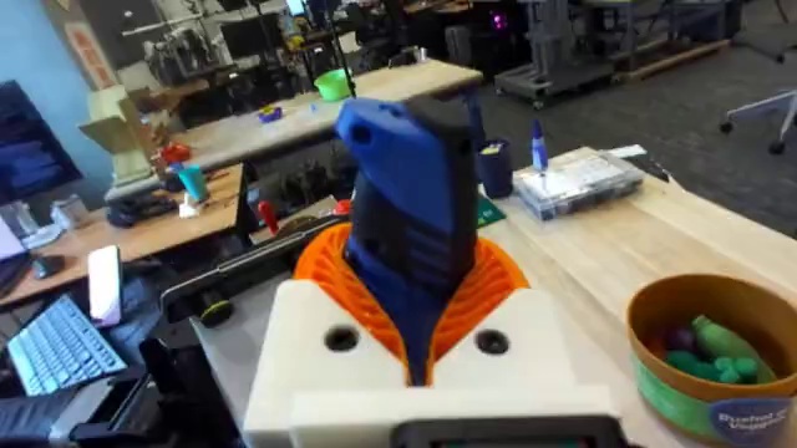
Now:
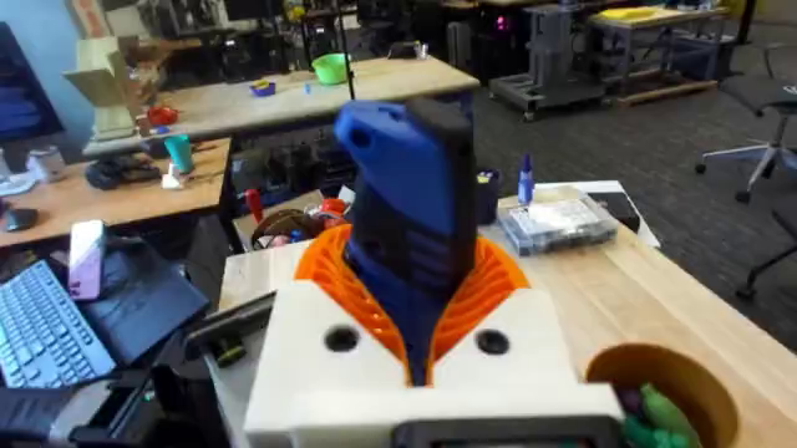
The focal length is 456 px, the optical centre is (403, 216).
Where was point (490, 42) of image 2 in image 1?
[489, 39]
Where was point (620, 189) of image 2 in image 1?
[642, 151]
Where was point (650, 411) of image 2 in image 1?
[706, 343]
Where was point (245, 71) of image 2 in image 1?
[253, 103]
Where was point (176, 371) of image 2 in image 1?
[163, 342]
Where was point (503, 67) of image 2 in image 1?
[507, 62]
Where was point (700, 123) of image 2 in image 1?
[718, 84]
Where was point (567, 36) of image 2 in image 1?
[566, 21]
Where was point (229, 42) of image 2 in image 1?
[232, 75]
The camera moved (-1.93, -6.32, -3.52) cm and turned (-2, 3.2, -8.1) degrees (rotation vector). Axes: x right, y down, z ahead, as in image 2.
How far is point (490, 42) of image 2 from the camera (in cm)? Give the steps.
Same point in image 1: (489, 39)
Lens distortion: small
Without the rotation = (489, 39) rotated by (2, -3.2, 8.1) degrees = (489, 35)
Disparity in y = 35 − 42 = -7 px, too small to triangulate
Estimated depth ≈ 472.8 cm
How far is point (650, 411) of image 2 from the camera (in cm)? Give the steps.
Same point in image 1: (706, 343)
Lens distortion: small
Without the rotation = (706, 343) rotated by (2, -3.2, 8.1) degrees = (649, 360)
Disparity in y = 360 − 411 = -51 px
Pixels from centre = 360 − 216 = 144 px
Depth = (focal length × move down − pixels from centre × move ahead) ÷ disparity = (456 × (-6.32) − 144 × (-3.52)) ÷ (-51) = (-2881.92 − (-506.88)) ÷ (-51) = -2375.04 ÷ (-51) = 46.6 cm
